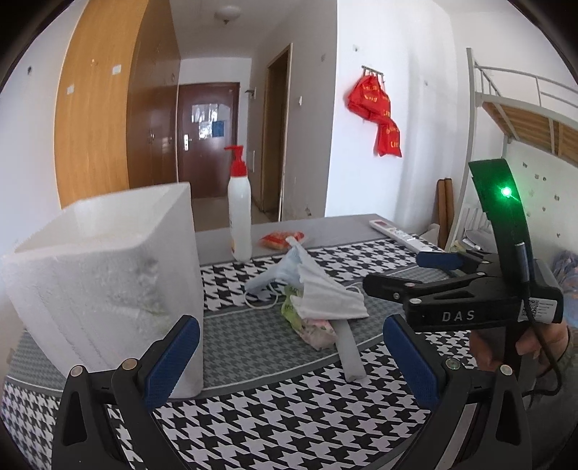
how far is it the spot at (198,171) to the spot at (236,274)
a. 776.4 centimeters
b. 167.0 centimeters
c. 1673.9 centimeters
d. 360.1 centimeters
d
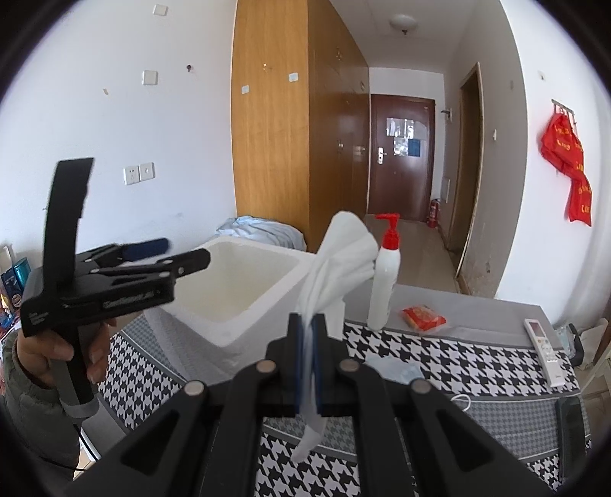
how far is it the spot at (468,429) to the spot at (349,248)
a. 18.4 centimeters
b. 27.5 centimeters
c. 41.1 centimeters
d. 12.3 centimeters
d
